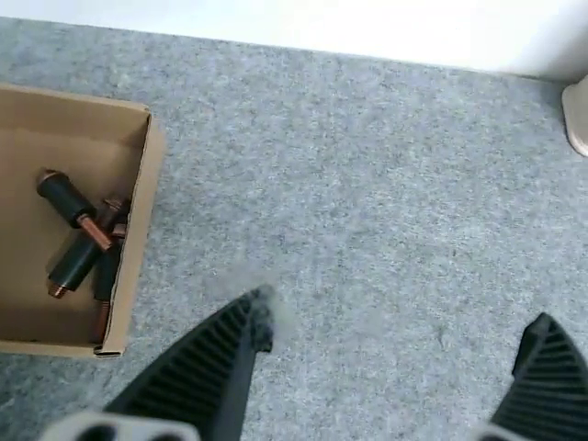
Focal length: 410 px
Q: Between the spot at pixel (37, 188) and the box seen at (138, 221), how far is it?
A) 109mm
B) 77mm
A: B
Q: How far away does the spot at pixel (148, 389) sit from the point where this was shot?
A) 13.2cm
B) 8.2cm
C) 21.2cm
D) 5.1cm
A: B
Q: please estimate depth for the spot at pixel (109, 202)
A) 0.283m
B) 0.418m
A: A
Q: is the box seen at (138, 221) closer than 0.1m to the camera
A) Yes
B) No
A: B
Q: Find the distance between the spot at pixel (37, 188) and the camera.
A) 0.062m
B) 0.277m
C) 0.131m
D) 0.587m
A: B
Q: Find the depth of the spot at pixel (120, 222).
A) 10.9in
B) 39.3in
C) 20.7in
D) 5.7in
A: A
